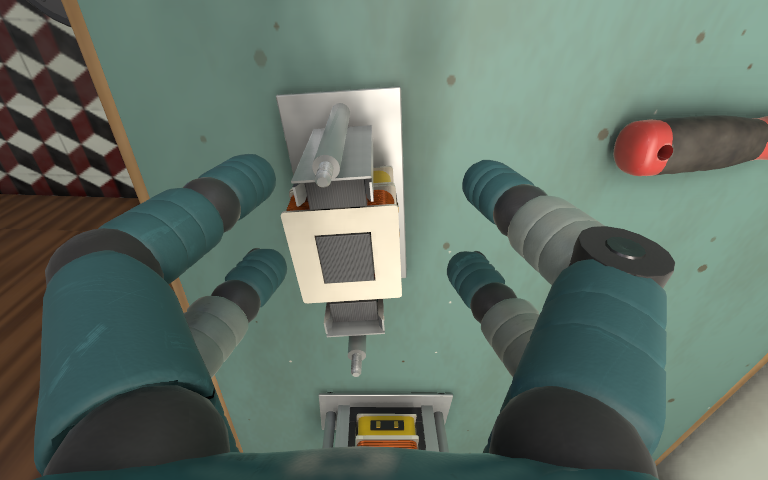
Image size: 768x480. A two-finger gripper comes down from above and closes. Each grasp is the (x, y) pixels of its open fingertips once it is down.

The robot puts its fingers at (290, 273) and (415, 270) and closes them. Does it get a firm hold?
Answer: Yes

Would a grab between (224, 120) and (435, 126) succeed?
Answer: No

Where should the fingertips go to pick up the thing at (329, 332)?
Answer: [[282, 231], [415, 223]]

